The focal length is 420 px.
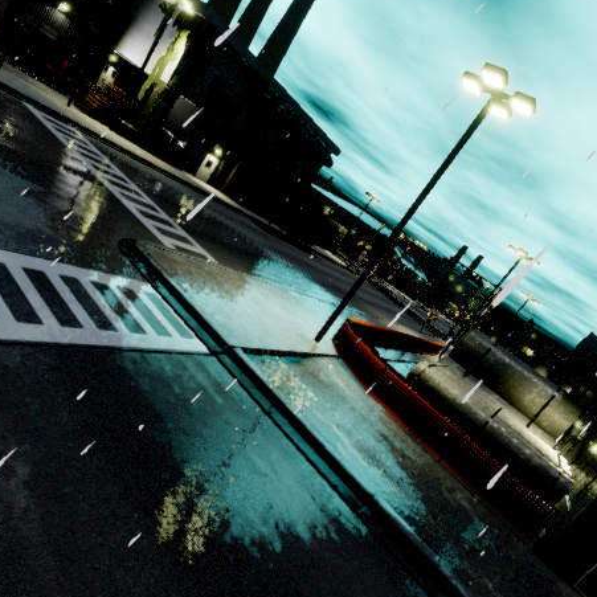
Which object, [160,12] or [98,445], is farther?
[160,12]

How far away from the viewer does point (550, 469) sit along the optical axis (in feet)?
39.8

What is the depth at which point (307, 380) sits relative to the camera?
12.5 m

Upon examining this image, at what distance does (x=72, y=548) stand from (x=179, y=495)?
61.4 inches

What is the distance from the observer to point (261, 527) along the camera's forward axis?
585 cm

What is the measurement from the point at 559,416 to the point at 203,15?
106 ft

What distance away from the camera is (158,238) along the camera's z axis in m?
15.4

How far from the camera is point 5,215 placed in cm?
964

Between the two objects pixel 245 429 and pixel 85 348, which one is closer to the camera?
pixel 85 348

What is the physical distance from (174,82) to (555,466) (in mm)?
32814

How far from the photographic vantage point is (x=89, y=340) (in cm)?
732

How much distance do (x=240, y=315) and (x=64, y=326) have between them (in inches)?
227

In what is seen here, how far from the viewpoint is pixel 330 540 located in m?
6.49

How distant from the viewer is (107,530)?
175 inches

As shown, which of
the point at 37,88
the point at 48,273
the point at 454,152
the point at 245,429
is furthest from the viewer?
the point at 37,88

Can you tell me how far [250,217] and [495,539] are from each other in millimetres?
33111

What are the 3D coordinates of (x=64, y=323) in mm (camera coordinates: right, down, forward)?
(-4045, 454, 7323)

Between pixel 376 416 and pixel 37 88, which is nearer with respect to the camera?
pixel 376 416

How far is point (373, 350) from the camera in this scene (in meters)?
14.2

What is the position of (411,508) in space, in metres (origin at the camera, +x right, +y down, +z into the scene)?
(2.59, 4.86, 9.49)

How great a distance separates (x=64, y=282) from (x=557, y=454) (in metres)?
16.1

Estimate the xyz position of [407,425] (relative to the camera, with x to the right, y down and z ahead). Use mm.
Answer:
(3404, 4011, 13059)

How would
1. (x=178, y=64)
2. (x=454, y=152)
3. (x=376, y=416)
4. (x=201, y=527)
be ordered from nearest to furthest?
(x=201, y=527) < (x=376, y=416) < (x=454, y=152) < (x=178, y=64)
